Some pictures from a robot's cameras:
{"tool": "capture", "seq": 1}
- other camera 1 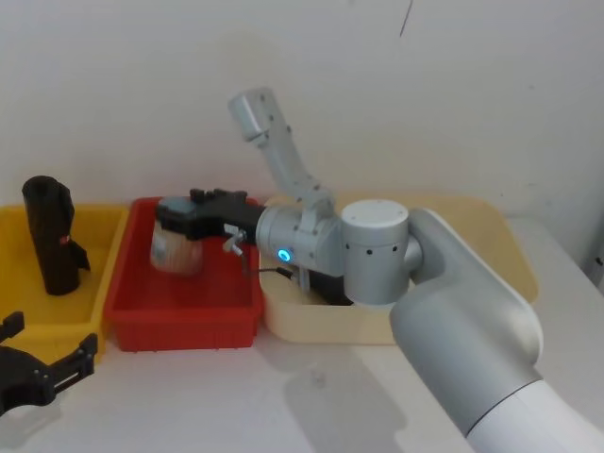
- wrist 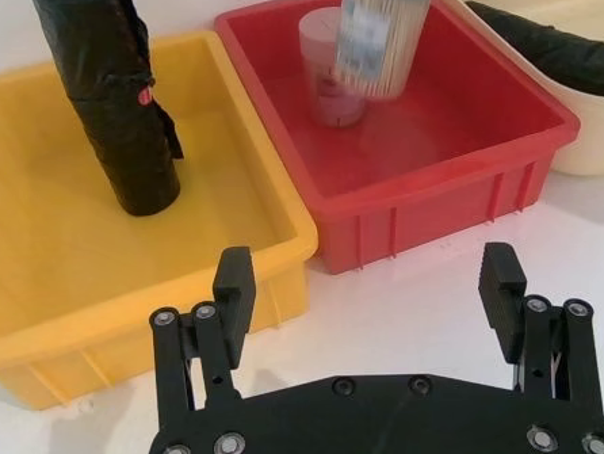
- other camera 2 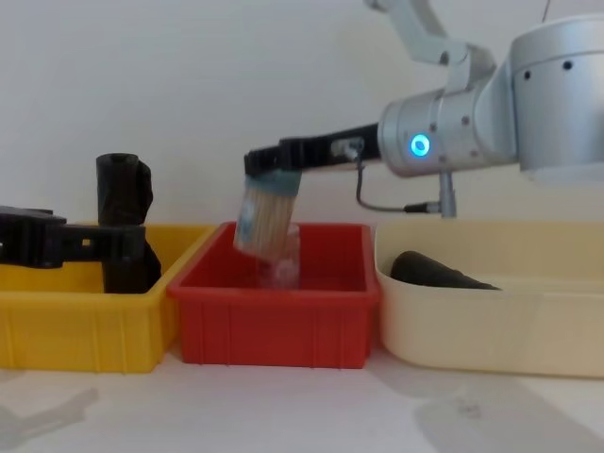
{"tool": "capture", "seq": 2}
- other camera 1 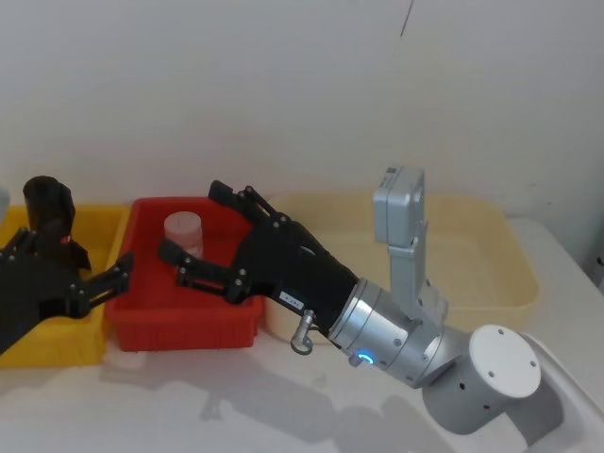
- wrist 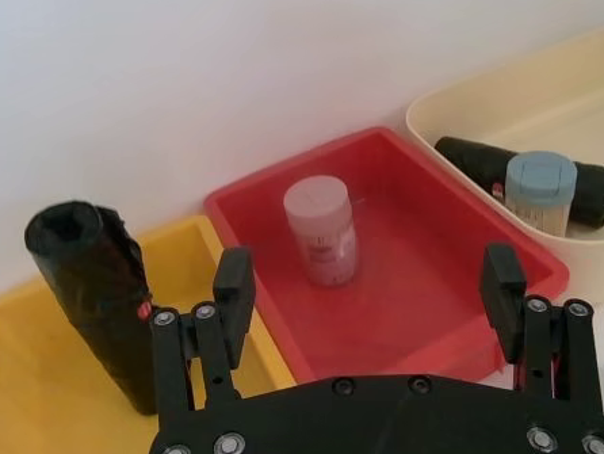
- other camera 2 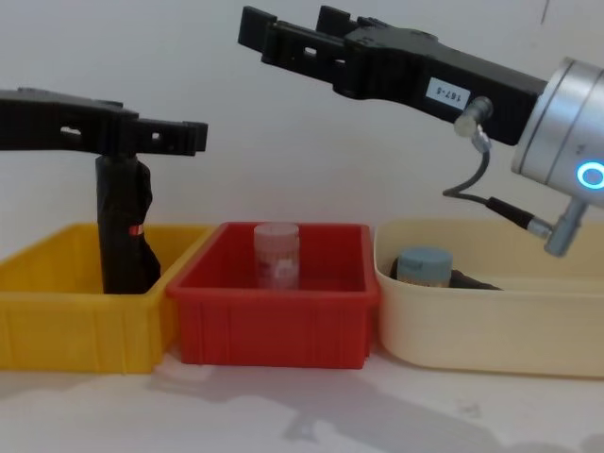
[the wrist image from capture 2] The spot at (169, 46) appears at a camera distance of 39 cm.
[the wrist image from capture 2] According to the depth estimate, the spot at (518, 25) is 54 cm from the camera.
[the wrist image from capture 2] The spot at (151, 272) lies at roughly 45 cm from the camera.
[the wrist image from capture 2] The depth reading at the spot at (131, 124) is 40 cm.
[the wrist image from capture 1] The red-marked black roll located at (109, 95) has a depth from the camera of 32 cm.
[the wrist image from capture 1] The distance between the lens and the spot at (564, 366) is 13 cm.
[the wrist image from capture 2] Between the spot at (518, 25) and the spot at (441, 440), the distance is 55 cm.
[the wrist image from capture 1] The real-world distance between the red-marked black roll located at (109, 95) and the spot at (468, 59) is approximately 26 cm.
